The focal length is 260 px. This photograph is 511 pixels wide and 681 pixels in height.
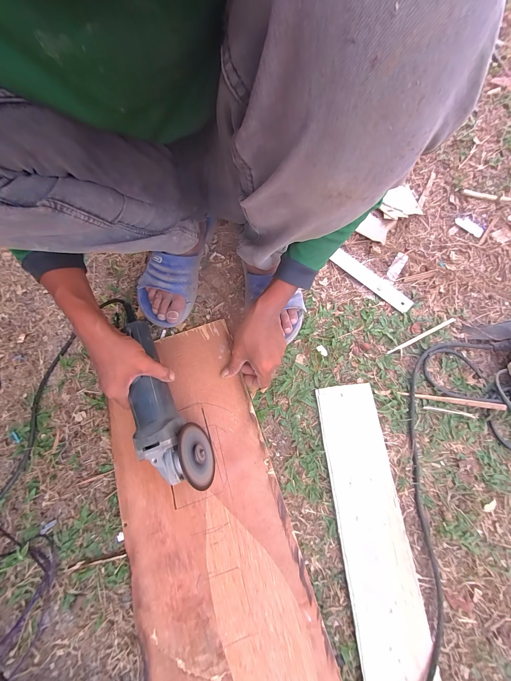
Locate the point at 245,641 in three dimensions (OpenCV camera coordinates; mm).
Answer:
(-14, 404, 347)

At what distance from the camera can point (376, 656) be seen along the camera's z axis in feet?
1.14

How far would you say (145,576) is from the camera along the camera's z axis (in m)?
0.38

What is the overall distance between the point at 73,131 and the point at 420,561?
68.6 cm

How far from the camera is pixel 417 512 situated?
1.341ft

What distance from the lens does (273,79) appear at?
0.12 metres

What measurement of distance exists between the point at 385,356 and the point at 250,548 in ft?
1.30

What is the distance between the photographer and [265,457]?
0.43 metres

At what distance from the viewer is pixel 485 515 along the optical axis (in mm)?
405

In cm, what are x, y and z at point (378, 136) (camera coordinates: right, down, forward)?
(5.8, -9.6, 12.1)

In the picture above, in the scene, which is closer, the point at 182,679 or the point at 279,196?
the point at 279,196

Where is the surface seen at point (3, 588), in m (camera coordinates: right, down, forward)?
(-0.370, 0.365, 0.380)

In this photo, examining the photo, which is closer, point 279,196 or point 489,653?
point 279,196

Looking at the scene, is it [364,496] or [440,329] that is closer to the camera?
[364,496]

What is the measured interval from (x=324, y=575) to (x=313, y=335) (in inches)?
15.06

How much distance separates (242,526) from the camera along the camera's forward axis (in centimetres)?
39.6

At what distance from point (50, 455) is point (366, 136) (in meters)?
0.59

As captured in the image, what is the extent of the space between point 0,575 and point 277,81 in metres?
0.67

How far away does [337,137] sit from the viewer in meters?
0.12

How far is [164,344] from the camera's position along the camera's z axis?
50.6 cm

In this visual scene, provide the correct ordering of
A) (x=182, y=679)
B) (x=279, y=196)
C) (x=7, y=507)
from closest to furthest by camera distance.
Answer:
1. (x=279, y=196)
2. (x=182, y=679)
3. (x=7, y=507)

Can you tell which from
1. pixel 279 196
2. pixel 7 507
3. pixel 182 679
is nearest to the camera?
pixel 279 196

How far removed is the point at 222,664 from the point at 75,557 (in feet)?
0.84
